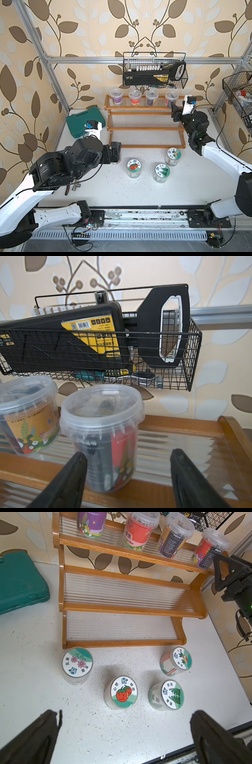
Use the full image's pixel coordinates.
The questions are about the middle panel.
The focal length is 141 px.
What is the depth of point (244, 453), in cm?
12.4
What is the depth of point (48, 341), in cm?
22.8
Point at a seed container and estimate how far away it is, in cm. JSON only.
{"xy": [102, 435], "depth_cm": 9.6}
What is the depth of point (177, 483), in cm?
8.6
